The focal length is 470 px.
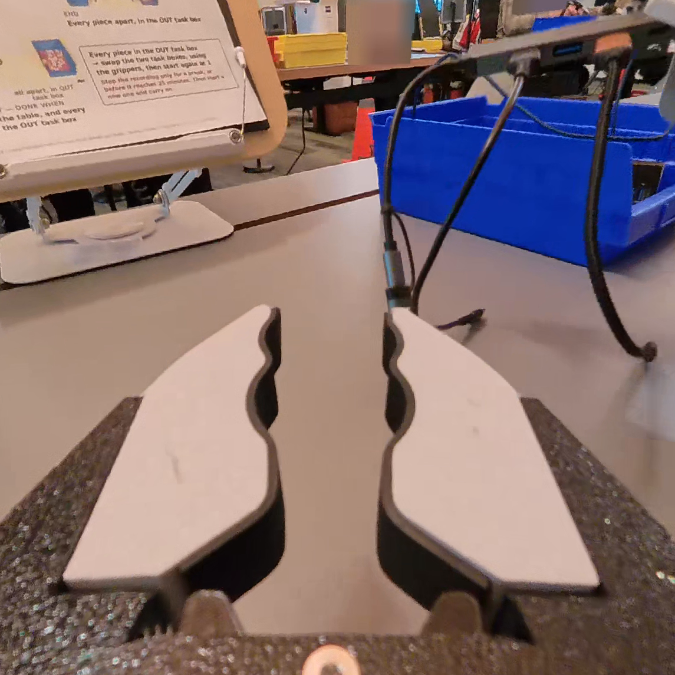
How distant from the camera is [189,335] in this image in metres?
0.35

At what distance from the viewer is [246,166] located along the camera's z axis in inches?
152.94

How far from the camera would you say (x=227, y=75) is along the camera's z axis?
0.45 meters

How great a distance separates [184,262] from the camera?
0.46 meters

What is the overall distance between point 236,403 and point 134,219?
1.770ft

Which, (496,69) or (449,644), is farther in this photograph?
(496,69)

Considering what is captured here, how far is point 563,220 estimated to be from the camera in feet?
1.34

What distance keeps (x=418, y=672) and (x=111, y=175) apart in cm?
43.4

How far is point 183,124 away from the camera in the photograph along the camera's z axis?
1.380 ft

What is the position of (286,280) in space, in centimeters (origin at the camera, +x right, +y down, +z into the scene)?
(-4.5, -5.0, 41.8)

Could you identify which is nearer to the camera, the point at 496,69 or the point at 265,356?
the point at 265,356

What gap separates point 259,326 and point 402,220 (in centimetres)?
45.6

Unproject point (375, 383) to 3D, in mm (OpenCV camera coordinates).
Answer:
(23, 28, 289)

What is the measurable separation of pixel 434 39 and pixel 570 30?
18.537 ft

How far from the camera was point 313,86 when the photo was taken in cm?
205.8

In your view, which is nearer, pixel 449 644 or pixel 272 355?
pixel 449 644

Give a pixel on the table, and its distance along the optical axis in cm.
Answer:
[14, 399], 28.8 cm

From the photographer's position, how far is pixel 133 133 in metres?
0.40
